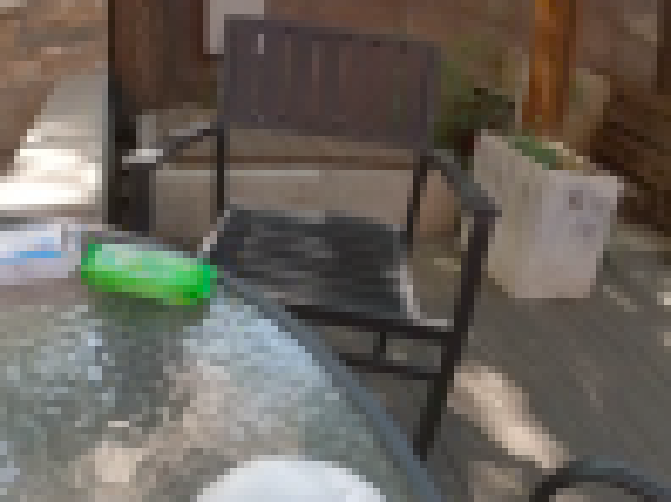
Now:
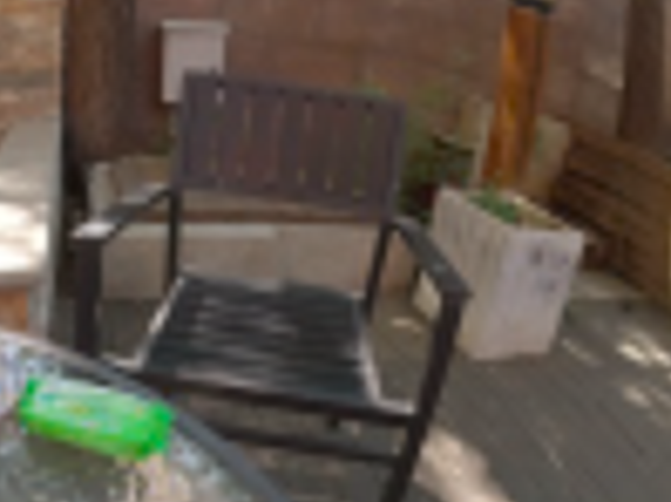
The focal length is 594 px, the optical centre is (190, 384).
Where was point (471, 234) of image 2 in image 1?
[511, 177]
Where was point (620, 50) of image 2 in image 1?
[655, 7]
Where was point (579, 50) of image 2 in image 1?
[617, 6]
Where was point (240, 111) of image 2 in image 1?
[281, 54]
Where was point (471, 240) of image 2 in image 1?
[511, 183]
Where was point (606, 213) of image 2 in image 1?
[646, 166]
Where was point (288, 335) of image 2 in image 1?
[329, 259]
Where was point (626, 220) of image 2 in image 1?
[666, 173]
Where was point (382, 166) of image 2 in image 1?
[418, 102]
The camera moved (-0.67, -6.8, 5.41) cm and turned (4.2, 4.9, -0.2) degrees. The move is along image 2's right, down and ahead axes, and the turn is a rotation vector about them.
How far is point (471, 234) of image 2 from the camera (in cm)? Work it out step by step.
In image 1: (511, 177)
Lens distortion: too large to triangulate
Estimated depth ~ 185.7 cm
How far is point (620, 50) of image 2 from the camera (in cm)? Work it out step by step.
In image 1: (655, 7)
Lens distortion: too large to triangulate
Estimated depth ~ 271.0 cm
